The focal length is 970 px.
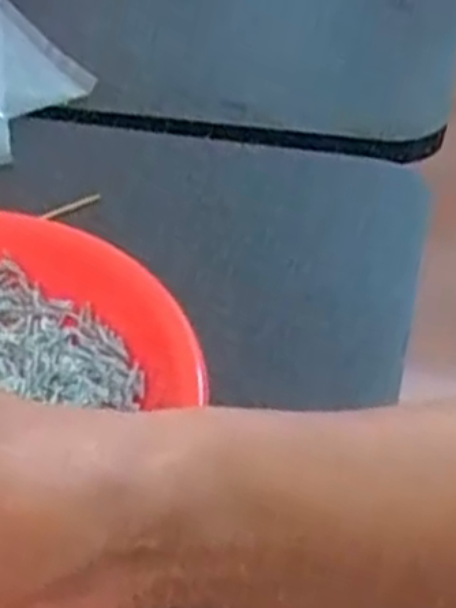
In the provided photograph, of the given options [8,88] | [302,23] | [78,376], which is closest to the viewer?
[78,376]

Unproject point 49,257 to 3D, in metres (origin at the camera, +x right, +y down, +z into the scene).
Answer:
(-0.081, -0.021, 0.438)

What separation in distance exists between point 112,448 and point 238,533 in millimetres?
43

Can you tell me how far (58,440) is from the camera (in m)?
0.218

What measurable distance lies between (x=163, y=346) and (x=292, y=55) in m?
0.564

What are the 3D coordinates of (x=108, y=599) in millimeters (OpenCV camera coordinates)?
(-29, 72, 230)

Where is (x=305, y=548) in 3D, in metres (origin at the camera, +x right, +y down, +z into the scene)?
(0.021, 0.066, 0.257)

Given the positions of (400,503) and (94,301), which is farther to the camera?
(94,301)

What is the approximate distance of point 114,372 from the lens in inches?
15.49

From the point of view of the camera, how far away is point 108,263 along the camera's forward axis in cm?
42.9

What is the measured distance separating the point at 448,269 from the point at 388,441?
1.442 meters

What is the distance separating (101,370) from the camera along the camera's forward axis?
39.5cm

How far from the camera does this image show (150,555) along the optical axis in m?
0.228

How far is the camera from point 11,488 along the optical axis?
0.202 metres

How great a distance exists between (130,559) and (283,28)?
696 millimetres

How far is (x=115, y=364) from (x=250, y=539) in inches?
6.41

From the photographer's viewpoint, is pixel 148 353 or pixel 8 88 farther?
pixel 8 88

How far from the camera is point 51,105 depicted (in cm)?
55.2

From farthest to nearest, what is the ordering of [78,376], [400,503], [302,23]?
1. [302,23]
2. [78,376]
3. [400,503]

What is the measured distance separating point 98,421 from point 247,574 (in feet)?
0.198

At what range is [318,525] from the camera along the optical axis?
26.2 cm

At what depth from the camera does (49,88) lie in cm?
56.6
